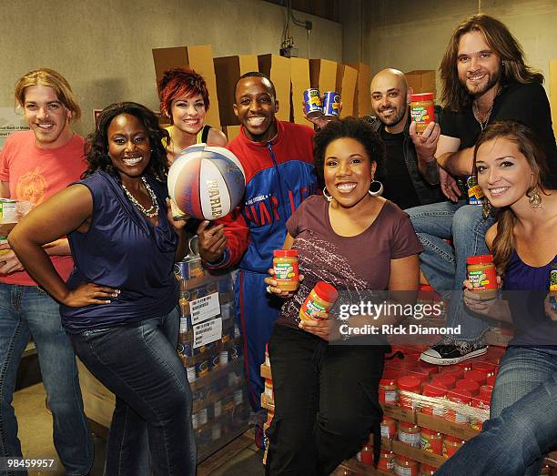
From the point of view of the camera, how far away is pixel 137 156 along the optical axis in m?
1.96

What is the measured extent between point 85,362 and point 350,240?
116cm

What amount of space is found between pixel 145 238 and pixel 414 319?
136cm

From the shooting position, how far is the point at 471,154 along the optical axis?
7.79 feet

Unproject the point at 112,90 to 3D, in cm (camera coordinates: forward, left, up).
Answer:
(490, 156, 138)

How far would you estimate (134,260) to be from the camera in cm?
188

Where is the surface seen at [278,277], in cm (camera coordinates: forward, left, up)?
(207, 0, -16)

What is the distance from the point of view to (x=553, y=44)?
20.3 ft

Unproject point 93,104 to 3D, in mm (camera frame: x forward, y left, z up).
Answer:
(4766, 1691, 1221)

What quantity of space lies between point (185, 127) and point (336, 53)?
5.63 meters

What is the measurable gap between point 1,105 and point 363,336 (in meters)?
3.39

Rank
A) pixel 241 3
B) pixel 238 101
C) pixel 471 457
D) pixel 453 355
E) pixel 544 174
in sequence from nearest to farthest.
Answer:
pixel 471 457, pixel 544 174, pixel 453 355, pixel 238 101, pixel 241 3

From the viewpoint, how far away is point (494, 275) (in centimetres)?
194

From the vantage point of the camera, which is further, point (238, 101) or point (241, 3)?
point (241, 3)

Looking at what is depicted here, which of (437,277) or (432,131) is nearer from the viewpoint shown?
(432,131)

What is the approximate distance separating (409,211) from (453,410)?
119 centimetres

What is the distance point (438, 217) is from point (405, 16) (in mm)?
5578

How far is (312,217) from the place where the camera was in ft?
7.80

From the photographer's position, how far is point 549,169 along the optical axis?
201 centimetres

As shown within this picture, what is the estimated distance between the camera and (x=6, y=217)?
6.97 ft

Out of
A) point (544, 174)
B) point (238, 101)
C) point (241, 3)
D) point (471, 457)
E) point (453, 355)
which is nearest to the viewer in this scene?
point (471, 457)

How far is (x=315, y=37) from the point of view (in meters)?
7.56
